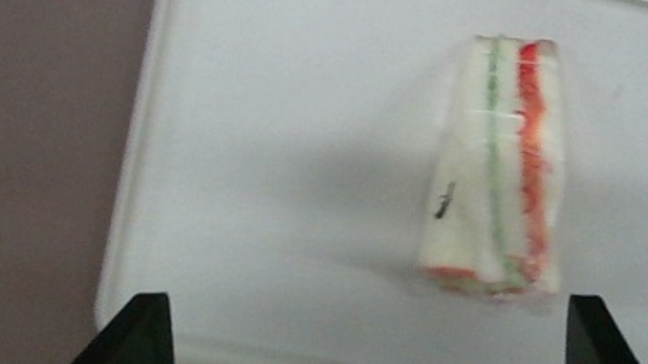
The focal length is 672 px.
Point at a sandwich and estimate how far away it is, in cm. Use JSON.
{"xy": [498, 168], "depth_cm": 35.7}
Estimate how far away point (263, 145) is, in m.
0.373
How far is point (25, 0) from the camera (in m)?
0.359
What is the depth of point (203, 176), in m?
0.372
